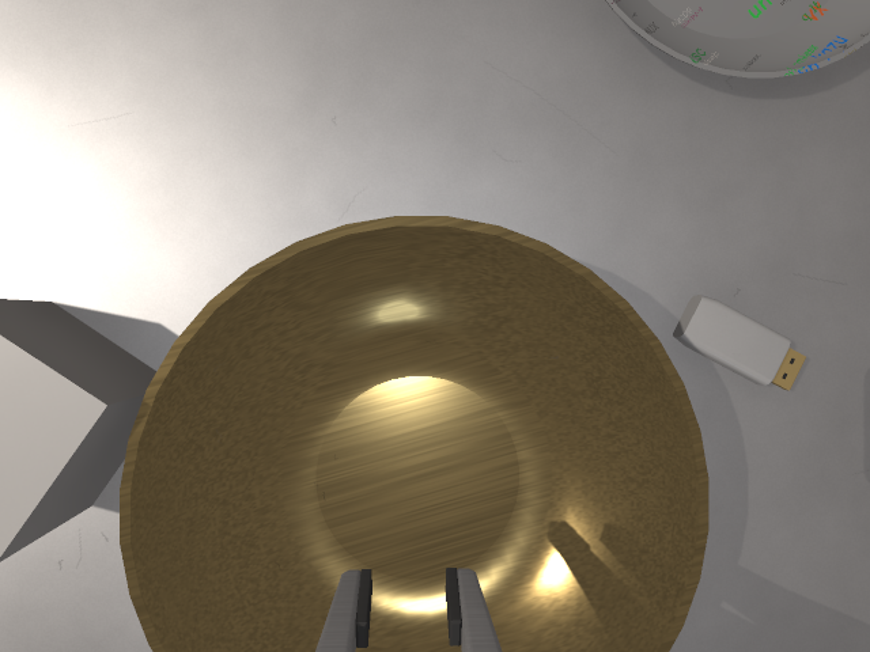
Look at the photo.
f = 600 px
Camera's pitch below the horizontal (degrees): 86 degrees
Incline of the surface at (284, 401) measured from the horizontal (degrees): 30 degrees
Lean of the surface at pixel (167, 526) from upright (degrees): 36 degrees
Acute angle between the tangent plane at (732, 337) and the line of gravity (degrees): 90 degrees
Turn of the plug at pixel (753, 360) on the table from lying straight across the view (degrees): 27 degrees
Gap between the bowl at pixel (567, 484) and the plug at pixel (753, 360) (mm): 34 mm
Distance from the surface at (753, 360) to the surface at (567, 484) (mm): 81 mm
